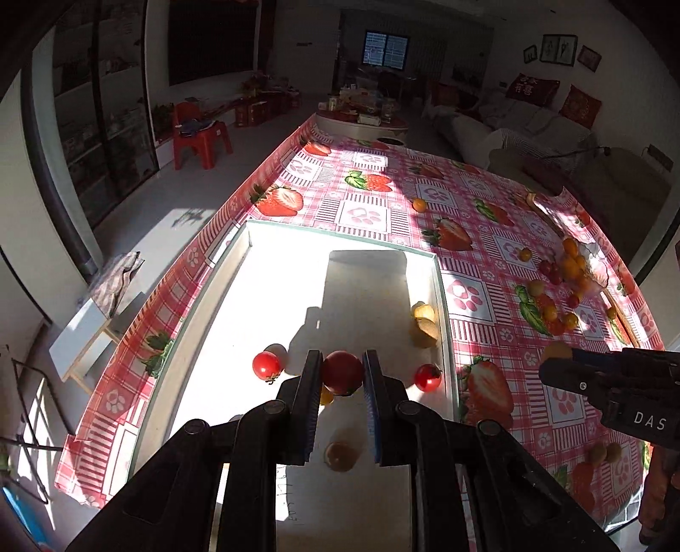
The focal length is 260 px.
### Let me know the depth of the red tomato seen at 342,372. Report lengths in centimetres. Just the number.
11

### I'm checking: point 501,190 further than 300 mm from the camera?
Yes

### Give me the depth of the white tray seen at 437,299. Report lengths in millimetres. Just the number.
237

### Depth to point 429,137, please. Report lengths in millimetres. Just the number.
2487

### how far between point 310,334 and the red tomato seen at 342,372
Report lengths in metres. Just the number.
0.11

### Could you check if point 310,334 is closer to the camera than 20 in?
Yes

